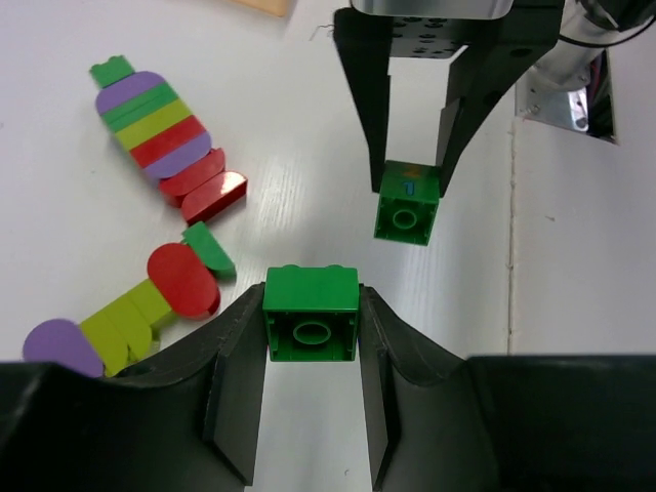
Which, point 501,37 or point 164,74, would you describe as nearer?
point 501,37

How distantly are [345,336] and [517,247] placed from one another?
311 millimetres

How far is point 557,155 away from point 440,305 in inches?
9.25

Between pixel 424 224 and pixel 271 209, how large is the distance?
185 millimetres

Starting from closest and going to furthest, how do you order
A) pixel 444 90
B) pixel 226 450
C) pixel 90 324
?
1. pixel 226 450
2. pixel 90 324
3. pixel 444 90

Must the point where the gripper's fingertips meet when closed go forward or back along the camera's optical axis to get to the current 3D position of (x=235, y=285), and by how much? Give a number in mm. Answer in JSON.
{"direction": "forward", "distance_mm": 196}

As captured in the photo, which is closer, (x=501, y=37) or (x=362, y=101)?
(x=501, y=37)

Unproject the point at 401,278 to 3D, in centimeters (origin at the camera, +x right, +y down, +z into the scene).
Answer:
(6.4, 2.9, 37.2)

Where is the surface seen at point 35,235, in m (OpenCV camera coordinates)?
(-0.247, -0.010, 0.331)

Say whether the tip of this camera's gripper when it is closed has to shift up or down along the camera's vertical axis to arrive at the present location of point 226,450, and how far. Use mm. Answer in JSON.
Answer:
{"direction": "down", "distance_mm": 24}

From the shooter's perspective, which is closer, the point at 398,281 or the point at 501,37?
the point at 501,37

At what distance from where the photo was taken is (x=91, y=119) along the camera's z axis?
373 mm

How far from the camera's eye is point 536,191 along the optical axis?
42.8cm

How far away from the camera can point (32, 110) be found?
1.200ft

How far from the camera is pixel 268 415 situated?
316mm

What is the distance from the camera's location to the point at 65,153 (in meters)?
0.36

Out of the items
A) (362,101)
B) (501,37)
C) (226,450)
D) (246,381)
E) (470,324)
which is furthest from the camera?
(470,324)

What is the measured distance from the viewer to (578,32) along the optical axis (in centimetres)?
42.0

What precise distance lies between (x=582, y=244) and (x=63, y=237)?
494 mm

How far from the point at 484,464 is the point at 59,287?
0.37 meters

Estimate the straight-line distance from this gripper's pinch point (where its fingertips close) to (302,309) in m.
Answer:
0.02

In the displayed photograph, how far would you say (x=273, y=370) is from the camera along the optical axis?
32.7 centimetres

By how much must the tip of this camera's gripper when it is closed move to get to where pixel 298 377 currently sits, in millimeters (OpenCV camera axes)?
(-21, 89, 180)

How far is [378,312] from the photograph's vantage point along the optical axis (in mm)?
114

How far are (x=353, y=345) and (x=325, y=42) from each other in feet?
1.33

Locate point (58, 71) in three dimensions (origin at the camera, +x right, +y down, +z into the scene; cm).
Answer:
(-26.3, -16.9, 38.3)

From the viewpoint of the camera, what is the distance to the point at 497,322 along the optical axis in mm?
373
